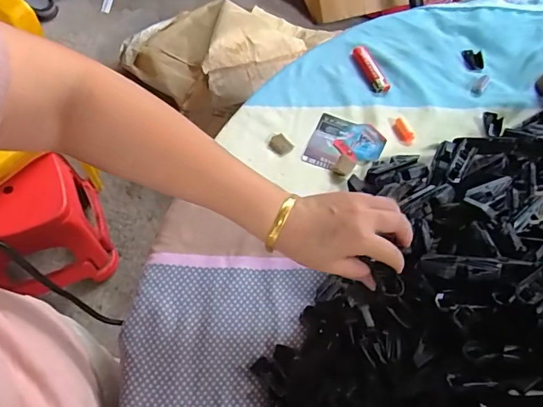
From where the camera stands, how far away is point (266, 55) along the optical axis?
141.8 centimetres

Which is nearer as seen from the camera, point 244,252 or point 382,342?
point 382,342

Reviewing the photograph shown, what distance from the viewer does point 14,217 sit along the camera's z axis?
3.434ft

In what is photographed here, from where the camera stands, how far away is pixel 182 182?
36.8cm

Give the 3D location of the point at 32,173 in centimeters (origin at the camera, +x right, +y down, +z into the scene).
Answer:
(-58.3, -7.4, 111.3)

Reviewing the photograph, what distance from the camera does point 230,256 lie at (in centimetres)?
48.6

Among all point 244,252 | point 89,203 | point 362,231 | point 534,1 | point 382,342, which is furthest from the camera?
point 89,203

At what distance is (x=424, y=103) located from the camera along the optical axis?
2.071 feet

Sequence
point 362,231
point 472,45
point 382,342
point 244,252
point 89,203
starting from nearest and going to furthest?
1. point 362,231
2. point 382,342
3. point 244,252
4. point 472,45
5. point 89,203

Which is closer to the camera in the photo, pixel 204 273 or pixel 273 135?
pixel 204 273

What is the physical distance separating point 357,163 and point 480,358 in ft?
0.832

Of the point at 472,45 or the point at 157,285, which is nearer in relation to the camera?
the point at 157,285

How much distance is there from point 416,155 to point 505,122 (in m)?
0.164

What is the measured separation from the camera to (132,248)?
1.350 m

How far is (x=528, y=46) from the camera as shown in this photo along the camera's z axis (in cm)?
70.1

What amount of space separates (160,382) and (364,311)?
0.689 feet

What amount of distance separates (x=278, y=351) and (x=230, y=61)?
104.5cm

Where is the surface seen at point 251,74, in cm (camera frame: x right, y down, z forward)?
(-6.3, -39.6, 140.0)

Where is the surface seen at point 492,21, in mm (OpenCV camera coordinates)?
(356, -293, 731)

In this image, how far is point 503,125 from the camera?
610 mm

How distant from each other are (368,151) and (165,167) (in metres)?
0.295

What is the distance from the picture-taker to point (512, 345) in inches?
16.01

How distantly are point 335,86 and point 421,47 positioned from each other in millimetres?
182
